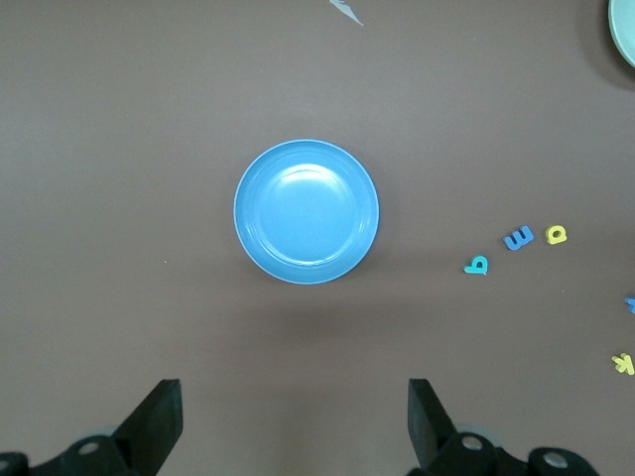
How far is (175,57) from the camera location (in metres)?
0.516

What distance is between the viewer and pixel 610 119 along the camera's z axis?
1.683 feet

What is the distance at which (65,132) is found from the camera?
1.764 ft

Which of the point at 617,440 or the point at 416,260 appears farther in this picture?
the point at 617,440

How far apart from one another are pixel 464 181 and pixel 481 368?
0.282 m

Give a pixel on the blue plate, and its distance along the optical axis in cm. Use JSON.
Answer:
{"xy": [307, 211], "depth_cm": 54.0}

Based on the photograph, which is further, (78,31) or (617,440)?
(617,440)

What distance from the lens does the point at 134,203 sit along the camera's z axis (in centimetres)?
55.2

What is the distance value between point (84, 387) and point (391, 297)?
0.502 meters

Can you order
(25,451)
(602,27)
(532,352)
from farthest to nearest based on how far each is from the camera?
(25,451) > (532,352) > (602,27)

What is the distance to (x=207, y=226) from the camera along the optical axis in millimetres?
554

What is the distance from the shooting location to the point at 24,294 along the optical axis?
581 millimetres

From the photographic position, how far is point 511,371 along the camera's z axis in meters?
0.578

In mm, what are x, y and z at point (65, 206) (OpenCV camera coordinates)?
(-371, -52, 556)

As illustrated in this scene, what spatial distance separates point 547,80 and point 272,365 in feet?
1.828

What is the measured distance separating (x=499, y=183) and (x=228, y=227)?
0.386 m

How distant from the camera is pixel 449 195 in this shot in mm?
537

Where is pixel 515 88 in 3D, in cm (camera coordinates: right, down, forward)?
(26.1, -20.6, 51.0)
